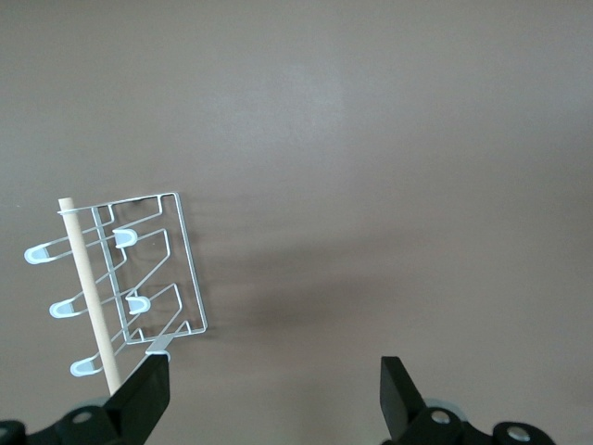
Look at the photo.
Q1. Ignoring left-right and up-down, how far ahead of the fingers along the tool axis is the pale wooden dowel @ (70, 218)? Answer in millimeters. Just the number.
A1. 219

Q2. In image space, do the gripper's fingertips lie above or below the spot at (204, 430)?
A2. above

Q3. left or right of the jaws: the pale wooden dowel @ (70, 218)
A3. left

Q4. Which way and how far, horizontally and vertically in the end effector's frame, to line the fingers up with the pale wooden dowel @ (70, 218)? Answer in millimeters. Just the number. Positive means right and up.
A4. (-233, 52)

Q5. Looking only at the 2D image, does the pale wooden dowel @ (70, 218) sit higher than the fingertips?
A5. yes

